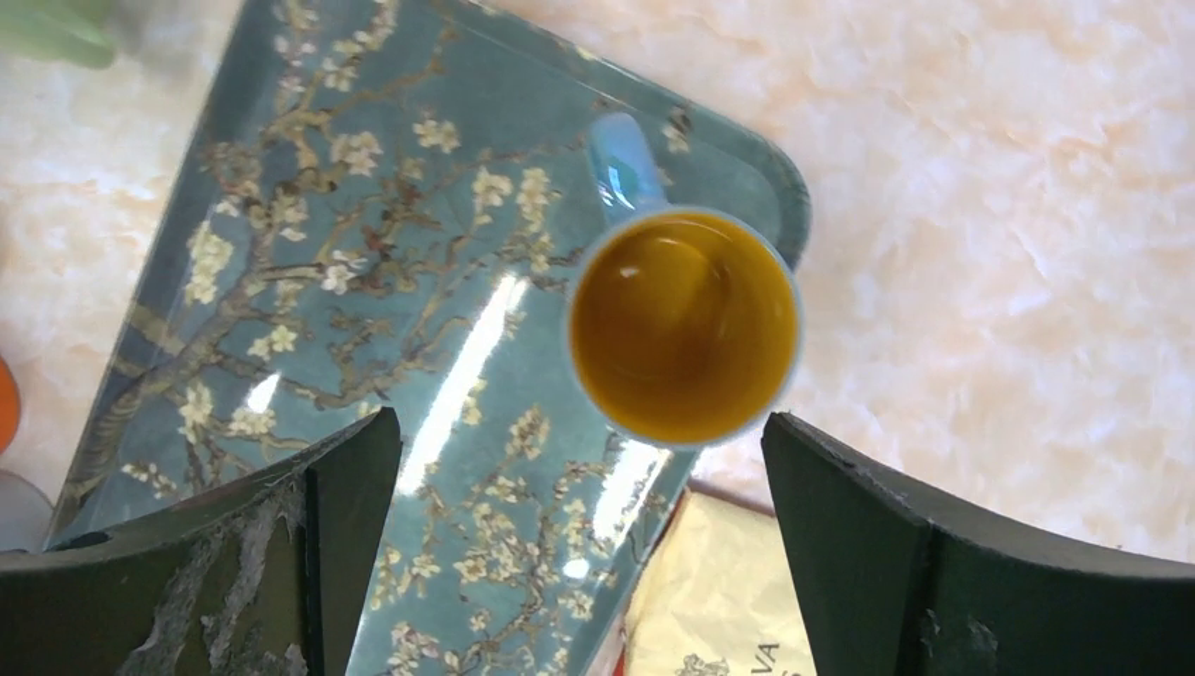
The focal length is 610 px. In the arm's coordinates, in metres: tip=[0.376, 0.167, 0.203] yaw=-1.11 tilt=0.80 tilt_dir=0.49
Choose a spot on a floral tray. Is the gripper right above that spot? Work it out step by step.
Floral tray: pixel (384, 221)
Spot straight below the gripper: (590, 387)
Error right in the image: about -0.114 m
Error up in the image: about 0.071 m
Image right, in the arm's axes = (cos(yaw), sin(yaw)) = (cos(-1.11), sin(-1.11)) = (0.445, -0.896)
Image up, in the arm's axes = (-sin(yaw), cos(yaw)) = (0.896, 0.445)
Move = error right * image right + error up * image up = -0.114 * (0.445, -0.896) + 0.071 * (0.896, 0.445) = (0.013, 0.134) m
New position = tip + move = (0.376, 0.167) + (0.013, 0.134) = (0.389, 0.301) m
Distance to move = sqrt(0.013^2 + 0.134^2) = 0.135 m
Lined up (within 0.02 m)? 0.135 >= 0.02, so no
